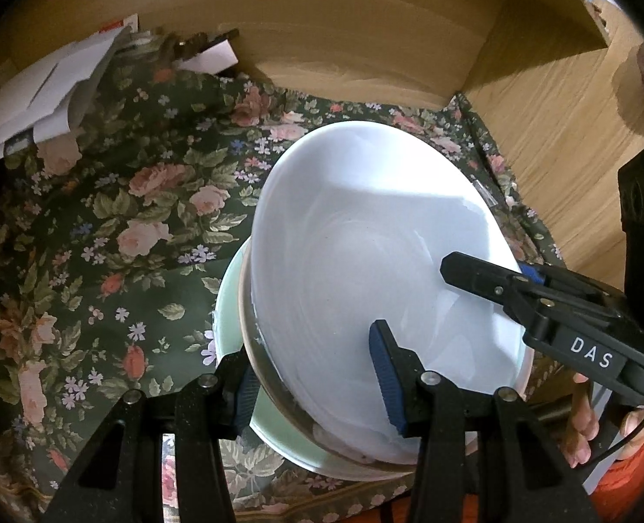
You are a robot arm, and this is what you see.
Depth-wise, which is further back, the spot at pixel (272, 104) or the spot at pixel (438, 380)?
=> The spot at pixel (272, 104) is further.
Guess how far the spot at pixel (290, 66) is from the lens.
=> The spot at pixel (290, 66) sits about 0.310m away.
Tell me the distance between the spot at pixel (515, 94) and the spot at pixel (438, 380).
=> That's roughly 0.479m.
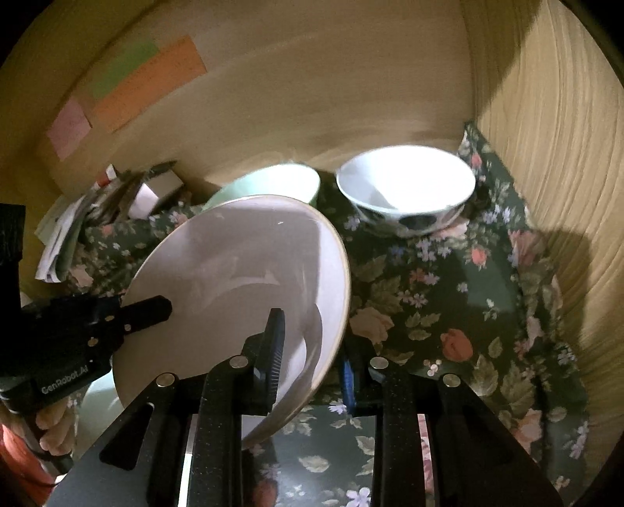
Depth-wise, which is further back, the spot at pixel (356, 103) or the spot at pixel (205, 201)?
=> The spot at pixel (205, 201) is further.
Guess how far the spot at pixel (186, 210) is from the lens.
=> The spot at pixel (186, 210) sits about 0.289m away.
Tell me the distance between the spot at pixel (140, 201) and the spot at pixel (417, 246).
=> That's roughly 0.346m.
